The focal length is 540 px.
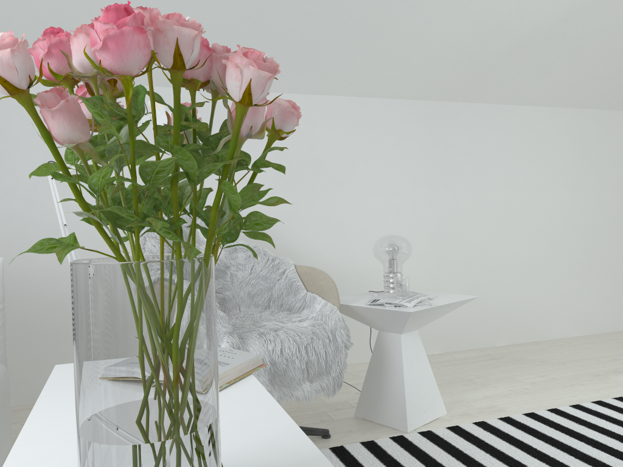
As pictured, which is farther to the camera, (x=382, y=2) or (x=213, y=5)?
(x=382, y=2)

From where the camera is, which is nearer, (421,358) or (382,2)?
(421,358)

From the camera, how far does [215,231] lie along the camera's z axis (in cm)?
62

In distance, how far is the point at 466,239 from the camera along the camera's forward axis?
139 inches

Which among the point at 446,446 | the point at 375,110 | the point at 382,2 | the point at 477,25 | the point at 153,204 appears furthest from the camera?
the point at 375,110

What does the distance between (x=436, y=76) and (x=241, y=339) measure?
2162 mm

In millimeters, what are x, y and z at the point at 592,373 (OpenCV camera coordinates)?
(1531, 760, 2935)

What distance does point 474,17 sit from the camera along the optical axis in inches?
115

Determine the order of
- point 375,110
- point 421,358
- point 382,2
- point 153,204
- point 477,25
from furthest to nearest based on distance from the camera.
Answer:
point 375,110, point 477,25, point 382,2, point 421,358, point 153,204

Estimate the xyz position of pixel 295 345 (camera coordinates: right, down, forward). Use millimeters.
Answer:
(-55, 399, 1929)

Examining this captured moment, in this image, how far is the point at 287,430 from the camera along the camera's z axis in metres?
0.90

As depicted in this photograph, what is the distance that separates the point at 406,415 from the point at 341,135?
171cm

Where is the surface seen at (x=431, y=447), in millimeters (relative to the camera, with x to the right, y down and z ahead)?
(453, 806, 2034)

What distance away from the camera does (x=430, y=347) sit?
346 cm

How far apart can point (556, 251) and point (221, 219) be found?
12.0 feet

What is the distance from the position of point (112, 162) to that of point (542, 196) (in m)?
3.69

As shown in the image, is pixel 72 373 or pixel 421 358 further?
pixel 421 358

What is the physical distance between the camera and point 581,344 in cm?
360

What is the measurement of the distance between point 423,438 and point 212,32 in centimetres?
210

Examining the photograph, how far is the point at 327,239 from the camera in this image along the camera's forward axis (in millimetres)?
3223

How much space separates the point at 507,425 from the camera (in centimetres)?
222

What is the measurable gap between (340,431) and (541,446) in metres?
0.77

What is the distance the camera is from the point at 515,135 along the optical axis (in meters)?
3.66
